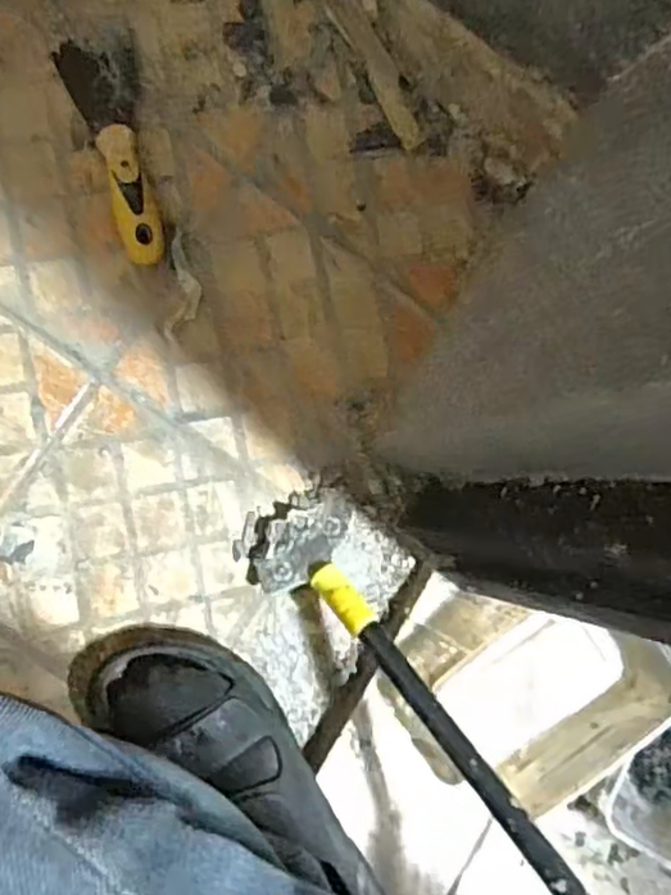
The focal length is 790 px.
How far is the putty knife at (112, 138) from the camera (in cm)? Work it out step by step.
Opposite edges: (67, 39), (153, 266)
Actual size parallel to the image plane ≈ 18.3 cm
Apparent size = √((153 − 67)² + (266 − 39)²) = 243 px
Distance = focal length × actual size ÷ apparent size = 790 × 18.3 ÷ 243 = 59.5 cm
